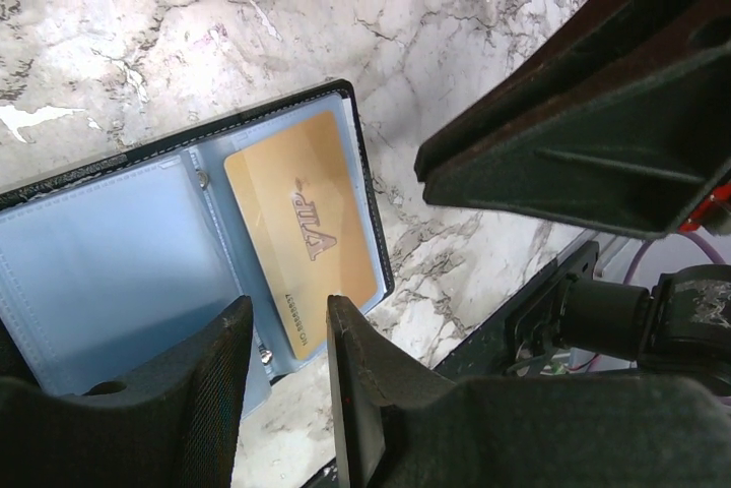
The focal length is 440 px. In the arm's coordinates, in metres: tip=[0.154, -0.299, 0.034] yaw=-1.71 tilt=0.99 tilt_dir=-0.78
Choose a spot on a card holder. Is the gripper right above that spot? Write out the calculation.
Card holder: at (68, 275)
Spot straight below the gripper: (265, 297)
Gap right in the image: about -0.063 m
Gap up in the image: about 0.016 m
Image right, in the arm's axes = (cos(yaw), sin(yaw)) = (cos(-1.71), sin(-1.71)) = (-0.139, -0.990)
Image up, in the arm's axes = (-sin(yaw), cos(yaw)) = (0.990, -0.139)
Move = gap right * image right + gap up * image up = -0.063 * (-0.139, -0.990) + 0.016 * (0.990, -0.139) = (0.025, 0.060) m
Target = tip + move = (0.154, -0.299) + (0.025, 0.060) = (0.179, -0.239) m
Length of the move = sqrt(0.025^2 + 0.060^2) = 0.065 m
Lined up (within 0.02 m)? 0.065 >= 0.02, so no
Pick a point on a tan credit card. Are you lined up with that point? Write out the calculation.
Tan credit card: at (286, 173)
Spot straight below the gripper: (265, 297)
Gap right in the image: about 0.011 m
Gap up in the image: about 0.045 m
Image right, in the arm's axes = (cos(yaw), sin(yaw)) = (cos(-1.71), sin(-1.71)) = (-0.139, -0.990)
Image up, in the arm's axes = (-sin(yaw), cos(yaw)) = (0.990, -0.139)
Move = gap right * image right + gap up * image up = 0.011 * (-0.139, -0.990) + 0.045 * (0.990, -0.139) = (0.043, -0.017) m
Target = tip + move = (0.154, -0.299) + (0.043, -0.017) = (0.197, -0.316) m
Length of the move = sqrt(0.043^2 + (-0.017)^2) = 0.046 m
Lined up (within 0.02 m)? 0.046 >= 0.02, so no
